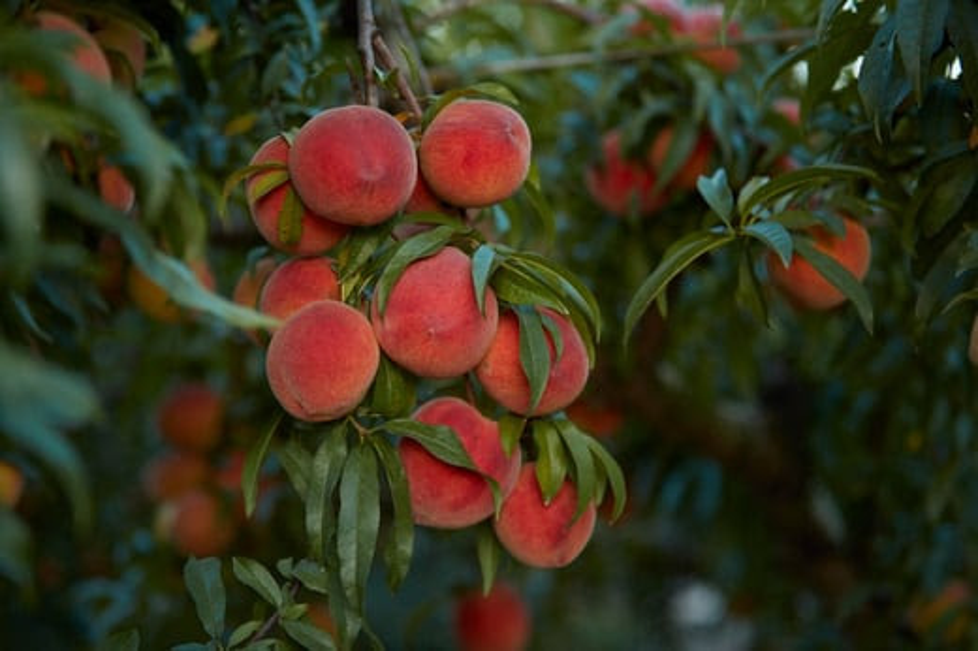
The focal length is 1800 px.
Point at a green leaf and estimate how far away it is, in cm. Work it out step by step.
Pixel: (358, 523)
Opposite edges: (356, 610), (362, 444)
Size in the image = √((362 − 356)² + (610 − 444)²) = 166 px
Real size ≈ 8.9 cm
Distance = focal length × real size / size in the image = 1800 × 8.9 / 166 = 96.5 cm
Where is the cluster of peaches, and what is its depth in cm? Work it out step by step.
Pixel: (412, 305)
Opposite edges: (322, 113), (536, 565)
Size in the image = √((536 − 322)² + (565 − 113)²) = 500 px
Real size ≈ 28.0 cm
Distance = focal length × real size / size in the image = 1800 × 28.0 / 500 = 100.8 cm
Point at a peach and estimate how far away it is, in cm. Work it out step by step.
Pixel: (454, 482)
Opposite edges: (448, 527), (465, 401)
Size in the image = √((465 − 448)² + (527 − 401)²) = 127 px
Real size ≈ 7.2 cm
Distance = focal length × real size / size in the image = 1800 × 7.2 / 127 = 102.0 cm
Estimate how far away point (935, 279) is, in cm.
108.8
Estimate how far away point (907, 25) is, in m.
1.011
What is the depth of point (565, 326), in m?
1.024
